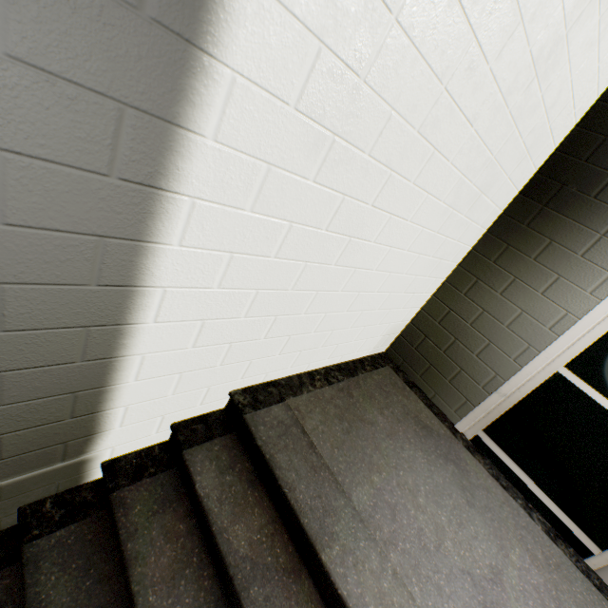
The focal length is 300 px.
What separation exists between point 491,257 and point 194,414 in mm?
2471

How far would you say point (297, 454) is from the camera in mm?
1674

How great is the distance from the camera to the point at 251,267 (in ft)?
3.99

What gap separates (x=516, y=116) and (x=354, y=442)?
2.06 metres

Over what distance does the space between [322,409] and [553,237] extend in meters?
2.05

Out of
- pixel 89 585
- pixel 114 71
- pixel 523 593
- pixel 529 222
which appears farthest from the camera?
pixel 529 222

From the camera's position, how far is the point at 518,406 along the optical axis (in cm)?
250

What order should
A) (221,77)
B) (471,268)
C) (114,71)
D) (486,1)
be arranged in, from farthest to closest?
(471,268) > (486,1) > (221,77) > (114,71)

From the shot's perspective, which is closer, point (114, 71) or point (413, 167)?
point (114, 71)

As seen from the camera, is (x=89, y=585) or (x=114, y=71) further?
(x=89, y=585)

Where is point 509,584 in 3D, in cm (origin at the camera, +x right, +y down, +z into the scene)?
(113, 154, 167)

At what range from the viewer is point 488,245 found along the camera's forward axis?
2.46 metres

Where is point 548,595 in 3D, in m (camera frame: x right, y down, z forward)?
(1.40, 1.66, 1.73)

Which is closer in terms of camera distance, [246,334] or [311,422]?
[246,334]

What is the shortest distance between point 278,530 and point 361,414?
929 millimetres

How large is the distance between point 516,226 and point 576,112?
755mm

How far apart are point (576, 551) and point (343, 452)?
207 cm

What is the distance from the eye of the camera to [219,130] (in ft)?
2.65

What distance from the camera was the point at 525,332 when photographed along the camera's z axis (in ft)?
7.56

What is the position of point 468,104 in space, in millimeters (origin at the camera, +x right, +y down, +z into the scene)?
(714, -862, 1317)

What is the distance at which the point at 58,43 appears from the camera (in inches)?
21.8

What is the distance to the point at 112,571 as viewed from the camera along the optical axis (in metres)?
1.37

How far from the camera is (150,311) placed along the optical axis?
1075mm
